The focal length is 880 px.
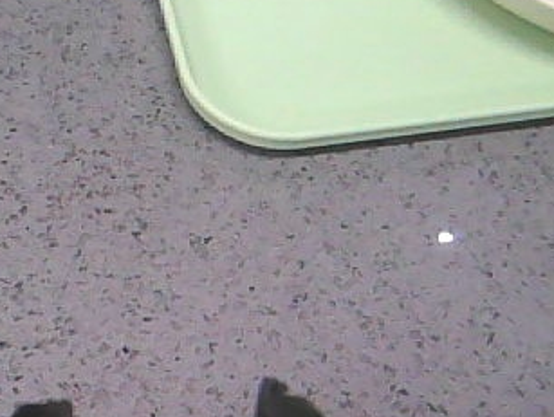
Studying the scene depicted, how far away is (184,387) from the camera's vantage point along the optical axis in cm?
25.1

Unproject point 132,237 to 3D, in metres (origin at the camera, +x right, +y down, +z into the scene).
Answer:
(-0.045, 0.009, 0.275)

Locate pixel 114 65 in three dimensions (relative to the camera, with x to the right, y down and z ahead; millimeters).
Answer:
(-57, -51, 312)

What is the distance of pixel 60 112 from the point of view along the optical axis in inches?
11.66

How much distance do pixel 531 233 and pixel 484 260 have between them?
2.1 cm

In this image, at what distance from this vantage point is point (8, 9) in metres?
0.318

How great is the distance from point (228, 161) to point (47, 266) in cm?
7.1

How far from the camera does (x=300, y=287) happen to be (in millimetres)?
276

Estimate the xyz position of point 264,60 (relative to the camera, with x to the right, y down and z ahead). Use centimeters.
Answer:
(-0.5, -5.3, 32.3)

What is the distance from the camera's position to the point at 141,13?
327 millimetres

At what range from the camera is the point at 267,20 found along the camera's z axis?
0.334 meters

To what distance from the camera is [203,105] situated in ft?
0.954

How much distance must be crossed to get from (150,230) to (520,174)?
128 mm

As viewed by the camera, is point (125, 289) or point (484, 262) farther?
point (484, 262)

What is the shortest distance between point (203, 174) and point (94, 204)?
0.038 meters

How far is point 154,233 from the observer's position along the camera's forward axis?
10.91 inches

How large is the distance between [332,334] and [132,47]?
0.127 m

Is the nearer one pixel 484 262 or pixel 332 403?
pixel 332 403

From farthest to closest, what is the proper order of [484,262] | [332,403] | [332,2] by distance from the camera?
[332,2], [484,262], [332,403]

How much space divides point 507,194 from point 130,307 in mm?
133

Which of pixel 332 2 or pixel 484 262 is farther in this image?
pixel 332 2

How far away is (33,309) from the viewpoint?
255 millimetres

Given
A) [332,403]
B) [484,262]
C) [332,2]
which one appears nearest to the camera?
[332,403]
